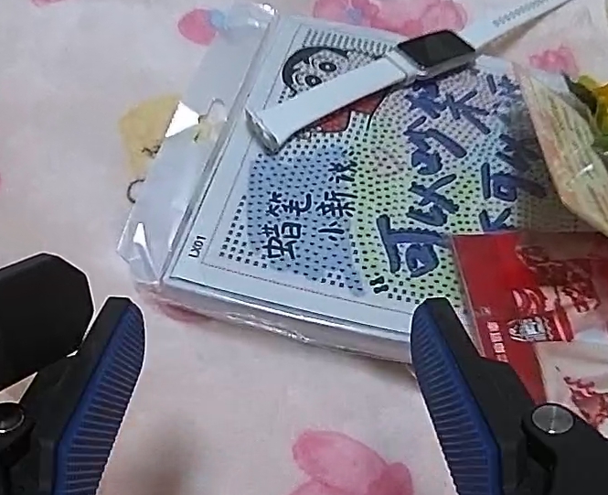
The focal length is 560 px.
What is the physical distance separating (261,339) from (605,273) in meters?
0.14

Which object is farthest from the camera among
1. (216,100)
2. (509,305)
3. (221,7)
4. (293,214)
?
(221,7)

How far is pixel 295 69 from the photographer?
25.8 centimetres

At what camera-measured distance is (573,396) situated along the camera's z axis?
0.17 m

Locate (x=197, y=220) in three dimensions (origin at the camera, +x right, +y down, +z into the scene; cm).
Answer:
(-4.1, -1.0, 21.4)

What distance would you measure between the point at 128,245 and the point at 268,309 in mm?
64

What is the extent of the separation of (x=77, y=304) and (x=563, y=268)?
177 millimetres

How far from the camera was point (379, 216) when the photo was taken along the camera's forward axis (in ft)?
0.72

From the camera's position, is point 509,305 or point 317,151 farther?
point 317,151

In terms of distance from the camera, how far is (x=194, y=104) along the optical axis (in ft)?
0.82

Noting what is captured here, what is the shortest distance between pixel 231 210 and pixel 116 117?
76mm

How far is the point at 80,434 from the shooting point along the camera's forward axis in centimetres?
7.8

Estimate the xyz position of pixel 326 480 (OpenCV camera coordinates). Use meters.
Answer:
(0.009, 0.082, 0.186)

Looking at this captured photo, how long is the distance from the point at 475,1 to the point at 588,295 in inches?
7.45

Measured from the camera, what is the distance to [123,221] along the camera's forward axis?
0.22 m

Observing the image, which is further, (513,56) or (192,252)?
(513,56)

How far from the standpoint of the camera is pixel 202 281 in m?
0.20

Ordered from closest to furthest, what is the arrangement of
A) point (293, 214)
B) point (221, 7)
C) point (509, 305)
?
point (509, 305) → point (293, 214) → point (221, 7)

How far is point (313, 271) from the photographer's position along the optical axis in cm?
20.6

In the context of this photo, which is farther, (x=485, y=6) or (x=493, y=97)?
(x=485, y=6)

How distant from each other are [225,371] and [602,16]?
304mm

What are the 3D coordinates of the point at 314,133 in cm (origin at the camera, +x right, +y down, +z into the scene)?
(0.5, -4.9, 23.8)

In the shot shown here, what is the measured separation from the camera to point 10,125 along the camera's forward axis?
0.23 m
